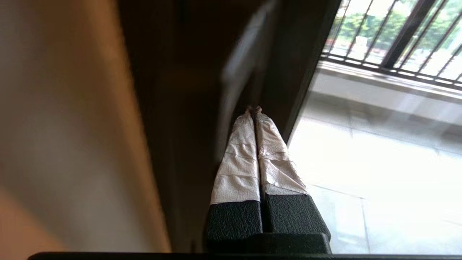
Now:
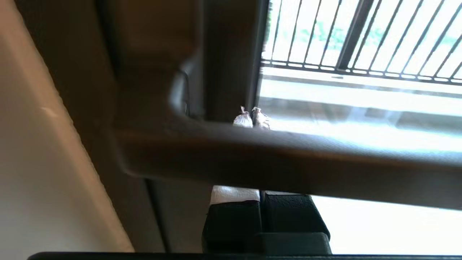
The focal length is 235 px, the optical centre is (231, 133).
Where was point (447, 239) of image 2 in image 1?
out of view
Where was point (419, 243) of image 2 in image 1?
out of view
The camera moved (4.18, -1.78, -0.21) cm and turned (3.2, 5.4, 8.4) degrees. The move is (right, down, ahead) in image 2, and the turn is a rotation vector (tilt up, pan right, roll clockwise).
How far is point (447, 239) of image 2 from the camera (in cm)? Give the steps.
Same point in image 1: out of view, so can't triangulate
Estimated depth: about 119.9 cm
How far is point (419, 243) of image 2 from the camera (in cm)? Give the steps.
Same point in image 1: out of view, so can't triangulate
Estimated depth: about 116.5 cm
